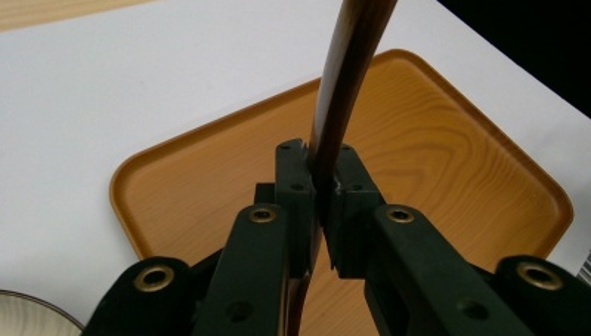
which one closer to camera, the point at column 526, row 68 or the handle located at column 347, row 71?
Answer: The handle located at column 347, row 71
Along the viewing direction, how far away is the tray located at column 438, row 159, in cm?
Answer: Approx. 33.7 centimetres
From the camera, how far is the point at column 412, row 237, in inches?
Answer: Approx. 2.6 inches
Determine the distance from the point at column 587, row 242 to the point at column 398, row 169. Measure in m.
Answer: Approx. 0.213 metres
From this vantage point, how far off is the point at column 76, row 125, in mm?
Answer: Approx. 262 millimetres
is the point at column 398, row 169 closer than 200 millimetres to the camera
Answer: No
